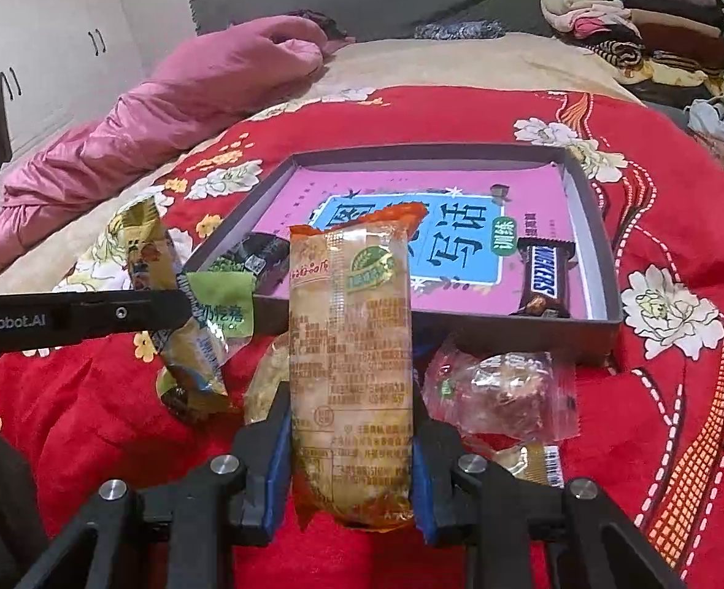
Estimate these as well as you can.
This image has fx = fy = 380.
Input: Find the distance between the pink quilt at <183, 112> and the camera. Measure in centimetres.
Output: It's roughly 69.7 centimetres from the lens.
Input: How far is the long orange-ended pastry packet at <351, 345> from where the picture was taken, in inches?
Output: Its depth is about 3.9 inches.
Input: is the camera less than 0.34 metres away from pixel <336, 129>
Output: No.
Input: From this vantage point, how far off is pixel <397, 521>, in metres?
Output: Approximately 0.087 metres.
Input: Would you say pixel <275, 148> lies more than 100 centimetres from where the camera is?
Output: No.
